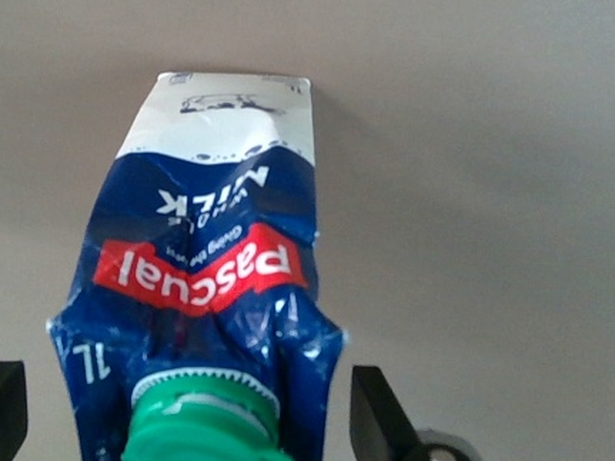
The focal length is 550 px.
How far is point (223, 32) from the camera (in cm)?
26.1
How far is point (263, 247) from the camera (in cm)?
12.1
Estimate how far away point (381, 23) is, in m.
0.25
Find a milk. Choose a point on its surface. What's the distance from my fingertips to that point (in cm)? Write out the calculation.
Where the fingertips would meet: at (194, 378), depth ≈ 16.4 cm
Milk: at (206, 263), depth ≈ 13.5 cm
Ahead = object depth - fingertip depth = 13.5 - 16.4 = -2.9 cm
Right of the fingertips ≈ 0.5 cm
Down from the fingertips ≈ -3.9 cm
Distance = sqrt(ahead^2 + right^2 + down^2) = sqrt((-2.9)^2 + 0.5^2 + (-3.9)^2) = 4.9 cm
